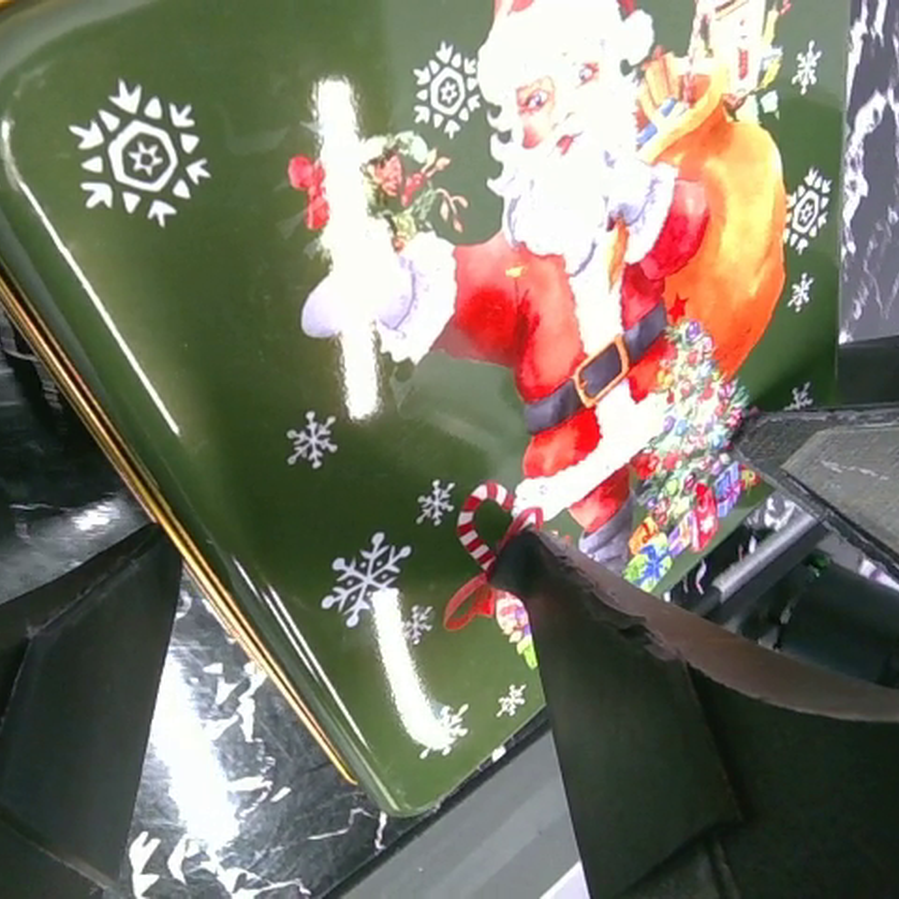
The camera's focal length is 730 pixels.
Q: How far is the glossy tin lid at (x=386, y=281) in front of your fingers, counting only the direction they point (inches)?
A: 0.2
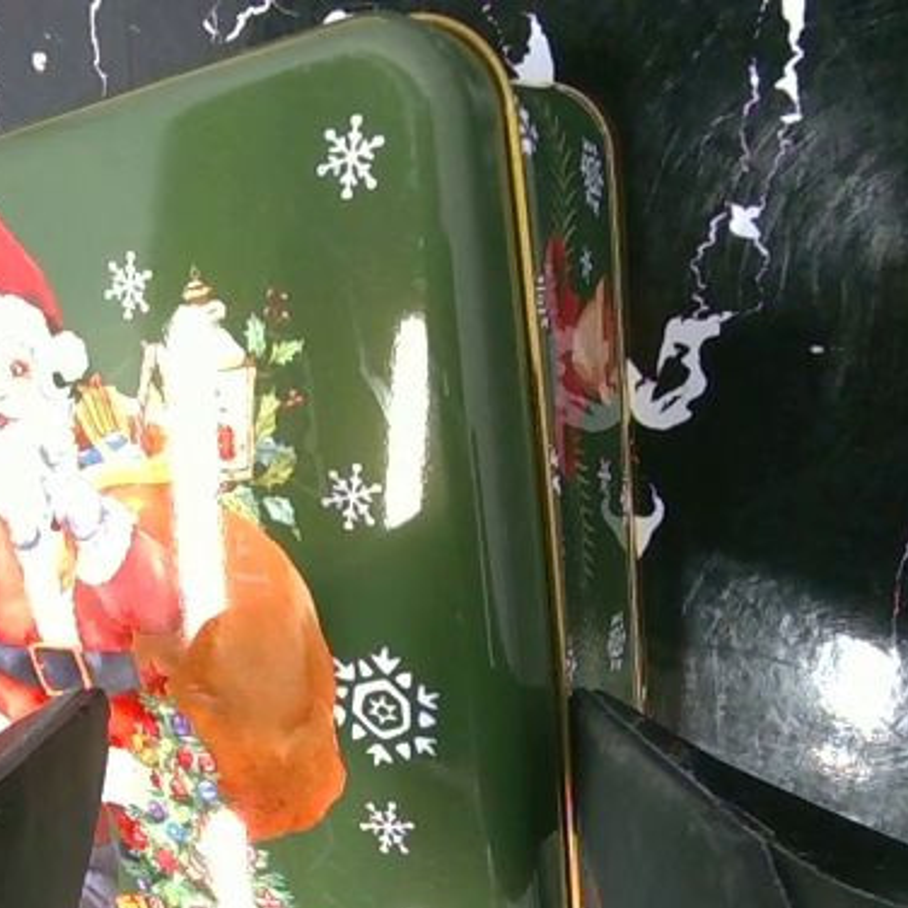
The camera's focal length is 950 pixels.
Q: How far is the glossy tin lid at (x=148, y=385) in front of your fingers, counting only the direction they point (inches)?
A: 1.3
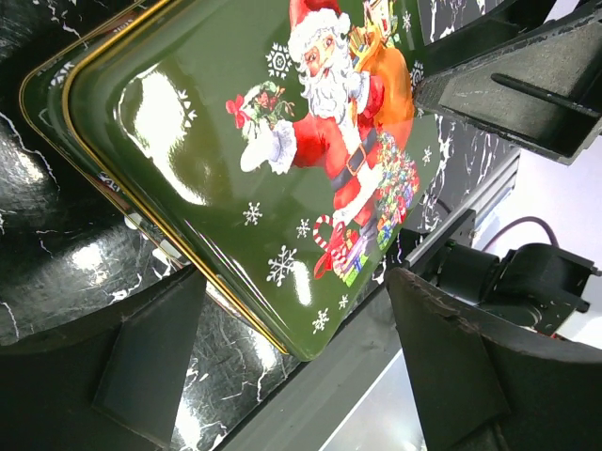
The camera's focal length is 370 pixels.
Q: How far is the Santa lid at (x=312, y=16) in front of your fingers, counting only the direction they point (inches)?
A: 2.4
